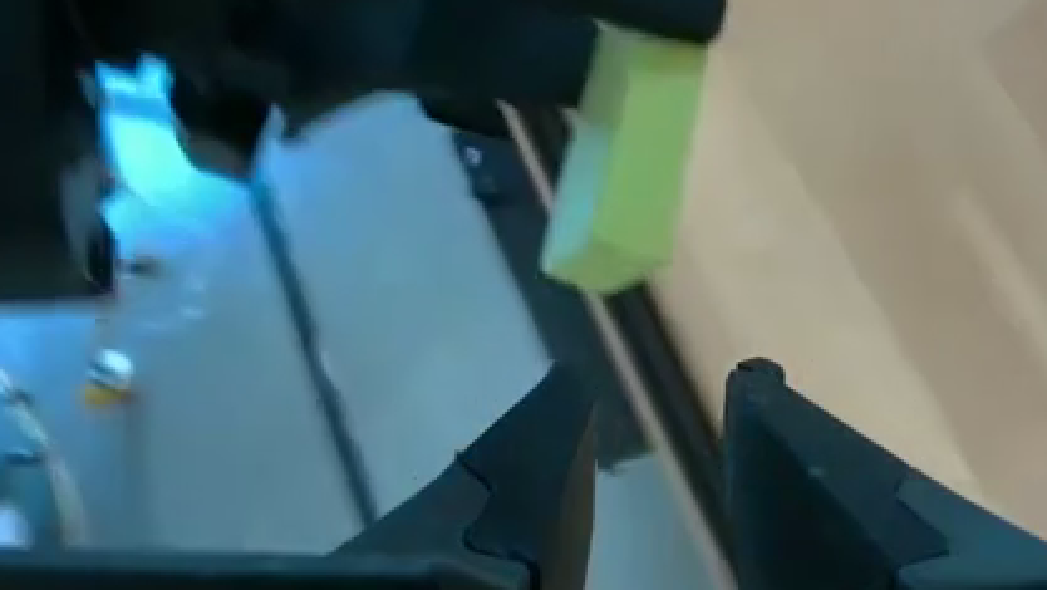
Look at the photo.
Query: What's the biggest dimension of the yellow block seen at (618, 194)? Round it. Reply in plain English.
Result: It's about 5 centimeters long.
